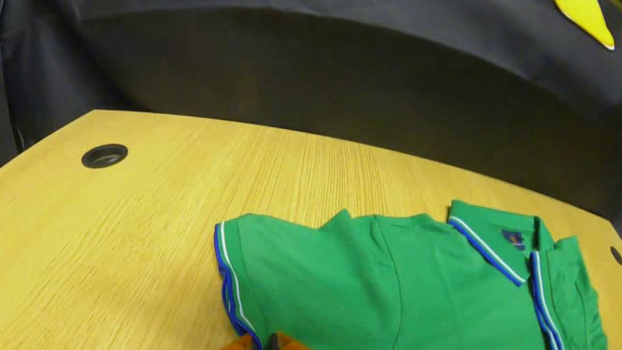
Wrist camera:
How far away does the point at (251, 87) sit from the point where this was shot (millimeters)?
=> 372 millimeters.
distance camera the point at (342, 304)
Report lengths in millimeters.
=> 170 millimeters.
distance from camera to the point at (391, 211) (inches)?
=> 11.1 inches.
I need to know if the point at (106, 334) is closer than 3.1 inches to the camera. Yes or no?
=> No.
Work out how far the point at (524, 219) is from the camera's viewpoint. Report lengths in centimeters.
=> 30.2 centimeters.
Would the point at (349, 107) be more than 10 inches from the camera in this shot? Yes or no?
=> Yes.
